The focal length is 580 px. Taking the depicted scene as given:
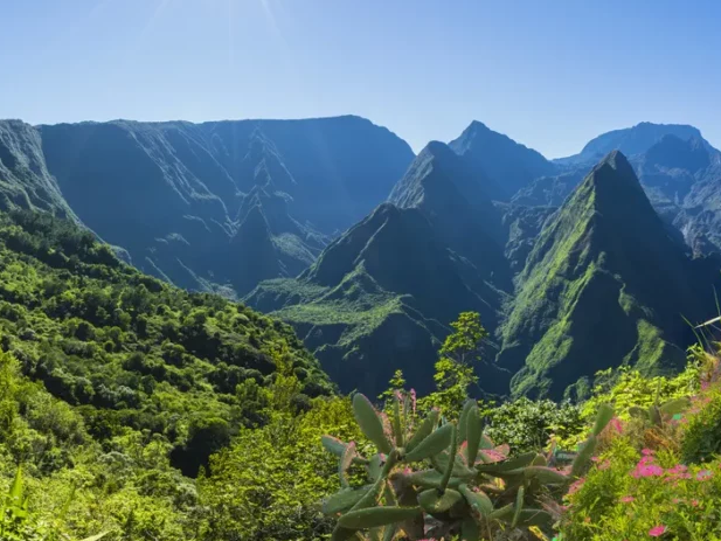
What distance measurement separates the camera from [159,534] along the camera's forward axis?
8.03 meters

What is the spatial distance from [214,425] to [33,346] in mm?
29278

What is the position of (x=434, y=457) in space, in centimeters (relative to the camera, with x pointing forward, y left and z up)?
(508, -66, -163)

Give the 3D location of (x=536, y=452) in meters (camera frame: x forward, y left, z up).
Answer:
(5.37, -1.67, -1.71)

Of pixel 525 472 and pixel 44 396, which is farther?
pixel 44 396

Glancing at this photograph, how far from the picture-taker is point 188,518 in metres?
9.49

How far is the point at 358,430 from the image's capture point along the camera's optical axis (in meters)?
10.2

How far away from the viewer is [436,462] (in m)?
5.07

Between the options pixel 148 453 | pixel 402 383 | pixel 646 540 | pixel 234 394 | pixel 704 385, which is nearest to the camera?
pixel 646 540

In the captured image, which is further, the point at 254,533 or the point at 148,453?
the point at 148,453

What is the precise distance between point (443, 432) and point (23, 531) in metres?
2.98

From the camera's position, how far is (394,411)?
552 cm

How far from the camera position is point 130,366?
83032 millimetres

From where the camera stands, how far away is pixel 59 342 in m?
83.1

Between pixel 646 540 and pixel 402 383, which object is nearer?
pixel 646 540

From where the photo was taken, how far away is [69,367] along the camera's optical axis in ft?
244

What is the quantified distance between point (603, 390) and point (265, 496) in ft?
21.6

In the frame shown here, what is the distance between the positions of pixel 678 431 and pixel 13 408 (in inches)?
1589

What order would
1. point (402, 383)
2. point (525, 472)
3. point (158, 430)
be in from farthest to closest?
point (158, 430) → point (402, 383) → point (525, 472)

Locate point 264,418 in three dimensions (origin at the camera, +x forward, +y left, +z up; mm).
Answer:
(64659, 10032, -16061)

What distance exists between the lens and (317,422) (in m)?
16.0

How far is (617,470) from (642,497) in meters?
0.79

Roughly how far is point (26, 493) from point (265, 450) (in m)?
6.75
